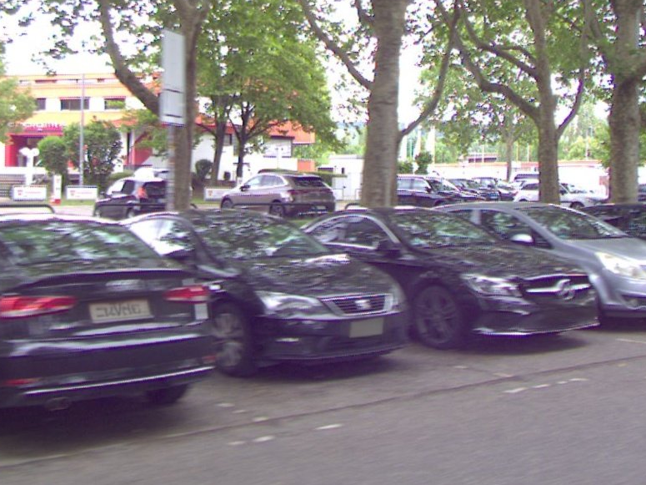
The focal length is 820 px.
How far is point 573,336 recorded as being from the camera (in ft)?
29.7

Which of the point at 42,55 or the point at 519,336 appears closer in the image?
the point at 519,336

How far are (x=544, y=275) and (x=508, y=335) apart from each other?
0.80 meters

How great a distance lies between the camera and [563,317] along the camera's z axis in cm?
860

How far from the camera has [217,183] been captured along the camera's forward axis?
139 ft

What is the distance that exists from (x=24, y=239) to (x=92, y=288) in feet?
2.91

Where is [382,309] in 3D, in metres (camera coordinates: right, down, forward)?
(0.48, 0.53, 7.13)

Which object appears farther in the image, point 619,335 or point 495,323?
point 619,335

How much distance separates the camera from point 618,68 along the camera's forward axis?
17023mm

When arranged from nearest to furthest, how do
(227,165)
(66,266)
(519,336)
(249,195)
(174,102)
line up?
(66,266), (519,336), (174,102), (249,195), (227,165)

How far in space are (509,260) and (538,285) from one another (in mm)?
357

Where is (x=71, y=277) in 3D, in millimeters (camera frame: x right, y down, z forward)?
(-1560, 212, 4958)

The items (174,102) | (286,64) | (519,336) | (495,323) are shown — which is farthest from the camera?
(286,64)

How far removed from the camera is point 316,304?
694cm

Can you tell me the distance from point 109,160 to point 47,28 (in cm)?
1864

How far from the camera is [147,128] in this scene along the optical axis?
41167 mm

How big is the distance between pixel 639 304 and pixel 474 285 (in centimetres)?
263

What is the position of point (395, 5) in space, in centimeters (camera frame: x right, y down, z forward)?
(113, -361, 1300)

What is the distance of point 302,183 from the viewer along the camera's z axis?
25.8 meters

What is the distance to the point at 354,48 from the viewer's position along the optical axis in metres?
33.3

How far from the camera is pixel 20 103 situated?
36.0 metres

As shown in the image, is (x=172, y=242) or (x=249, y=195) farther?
(x=249, y=195)

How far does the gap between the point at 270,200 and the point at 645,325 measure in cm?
1727
